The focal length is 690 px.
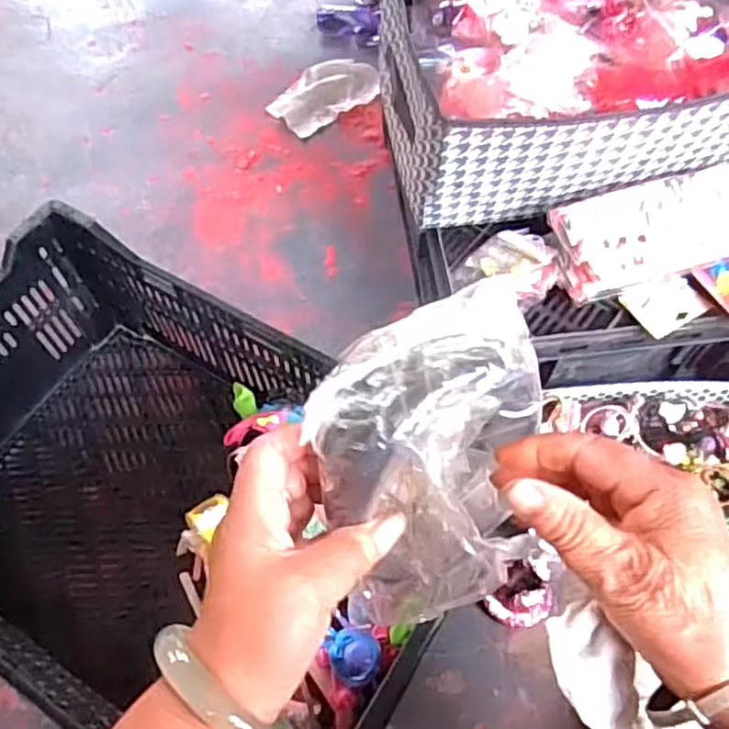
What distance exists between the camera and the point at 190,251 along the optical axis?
104.5 centimetres

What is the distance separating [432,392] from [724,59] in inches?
24.32

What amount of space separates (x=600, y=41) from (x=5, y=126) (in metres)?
1.004

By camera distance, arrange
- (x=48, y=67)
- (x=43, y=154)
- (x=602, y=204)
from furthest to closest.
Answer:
(x=48, y=67) > (x=43, y=154) > (x=602, y=204)

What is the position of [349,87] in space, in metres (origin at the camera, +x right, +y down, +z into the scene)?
(-0.027, -0.492, 1.229)

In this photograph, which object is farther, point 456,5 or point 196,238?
point 196,238

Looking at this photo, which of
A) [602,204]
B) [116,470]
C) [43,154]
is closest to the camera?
[602,204]

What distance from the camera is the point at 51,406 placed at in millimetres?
916

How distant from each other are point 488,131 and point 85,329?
584mm

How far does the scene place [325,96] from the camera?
1.218 metres

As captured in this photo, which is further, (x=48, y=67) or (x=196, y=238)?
(x=48, y=67)

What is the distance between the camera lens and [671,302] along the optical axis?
29.65 inches

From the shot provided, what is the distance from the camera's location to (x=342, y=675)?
613 millimetres

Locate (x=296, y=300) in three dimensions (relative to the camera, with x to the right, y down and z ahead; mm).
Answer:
(-100, -93, 1013)

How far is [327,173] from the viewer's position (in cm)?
112.8

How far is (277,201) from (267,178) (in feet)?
0.172

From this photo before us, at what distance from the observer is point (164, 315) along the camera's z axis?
86.0 centimetres

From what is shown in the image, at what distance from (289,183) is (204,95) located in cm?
28.2

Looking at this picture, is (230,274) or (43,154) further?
(43,154)

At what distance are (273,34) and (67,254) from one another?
742 mm

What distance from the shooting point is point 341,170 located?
1123 mm

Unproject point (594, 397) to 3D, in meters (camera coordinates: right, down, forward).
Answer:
(0.275, 0.039, 0.826)

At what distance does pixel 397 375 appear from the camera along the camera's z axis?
30.8 cm
